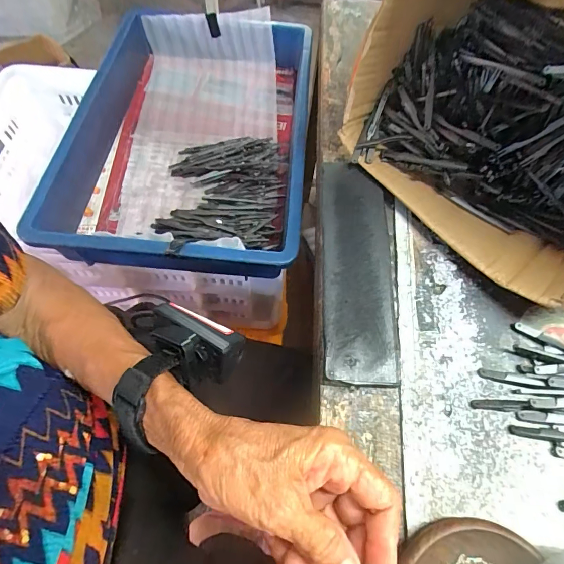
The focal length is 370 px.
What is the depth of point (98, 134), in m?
0.455
